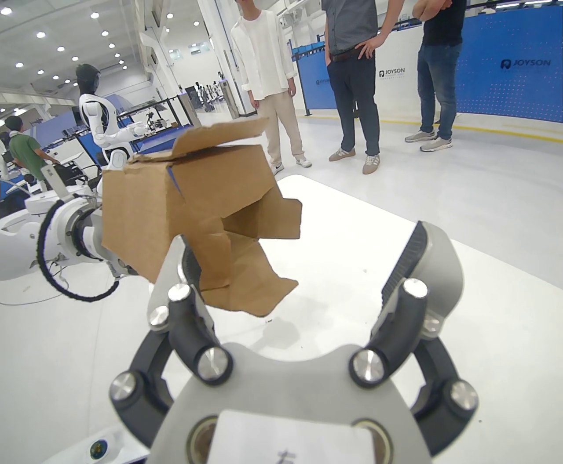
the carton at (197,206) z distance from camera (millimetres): 127
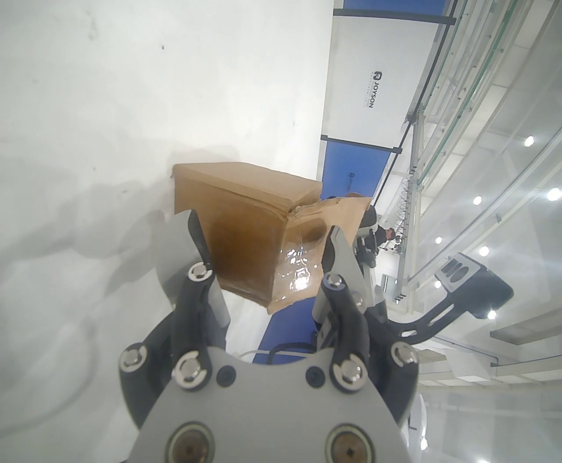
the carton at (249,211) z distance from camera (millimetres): 116
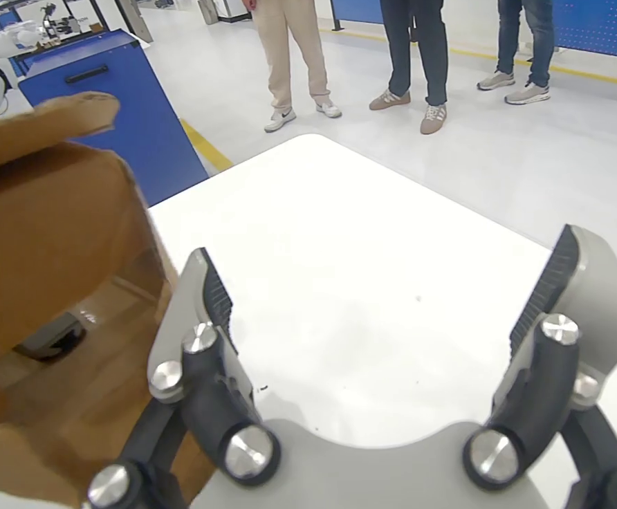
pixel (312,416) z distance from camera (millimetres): 352
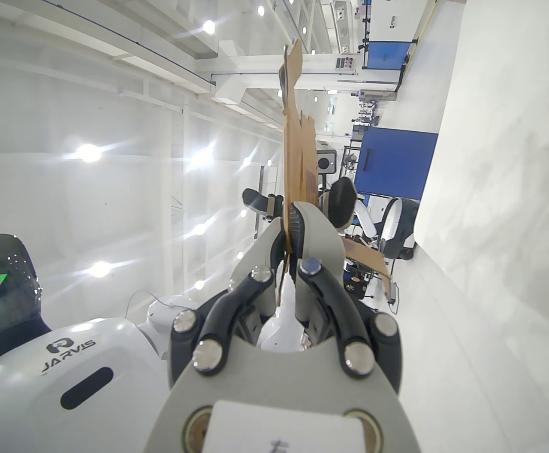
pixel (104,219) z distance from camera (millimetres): 3306
